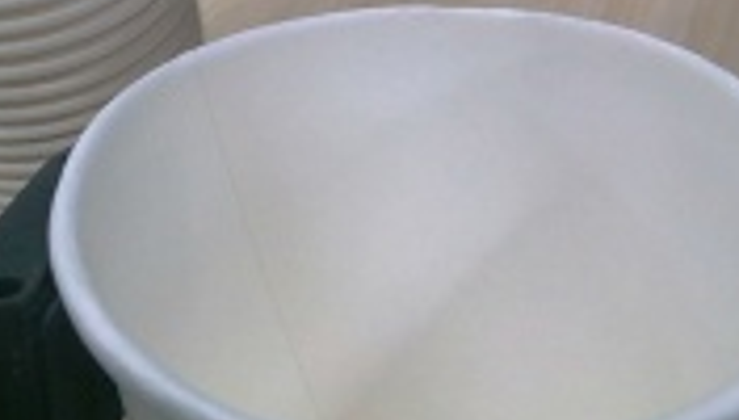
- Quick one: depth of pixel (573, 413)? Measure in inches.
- ~4.0 inches
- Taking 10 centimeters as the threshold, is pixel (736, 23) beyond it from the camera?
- yes
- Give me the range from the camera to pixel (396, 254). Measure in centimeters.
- ~10.2 centimeters
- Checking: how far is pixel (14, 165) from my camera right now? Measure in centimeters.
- ~19.1 centimeters
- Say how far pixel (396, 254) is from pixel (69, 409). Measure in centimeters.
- ~4.0 centimeters
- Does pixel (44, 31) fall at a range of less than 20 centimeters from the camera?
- yes
